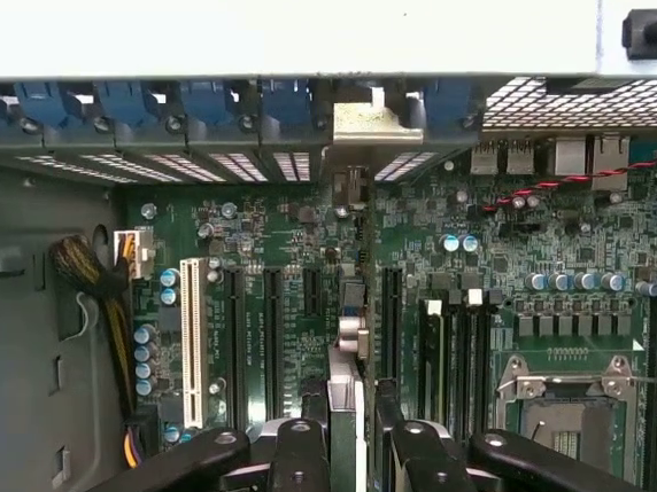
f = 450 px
<question>closer one? pixel (649, 60) / pixel (310, 86)
A: pixel (649, 60)
B: pixel (310, 86)</question>
<answer>A</answer>
<question>Tell me the distance from the viewpoint to pixel (327, 286).
A: 141.2 cm
B: 77.7 cm
C: 42.8 cm
D: 23.6 cm</question>
<answer>D</answer>
<question>What distance is pixel (512, 241) from the camera at?
A: 5.4 cm
B: 11.4 cm
C: 23.8 cm
D: 2.6 cm</question>
<answer>C</answer>
<question>How far is pixel (206, 133) from where the picture was taken?
A: 12.5 cm
B: 7.0 cm</question>
<answer>A</answer>
<question>Say whether pixel (124, 351) sits closer to the lens than pixel (47, 432) does.
A: Yes
B: No</question>
<answer>B</answer>
<question>Give me the direct distance from pixel (206, 133) to pixel (512, 241).
A: 38.0 cm
B: 17.5 cm
C: 82.5 cm</question>
<answer>B</answer>
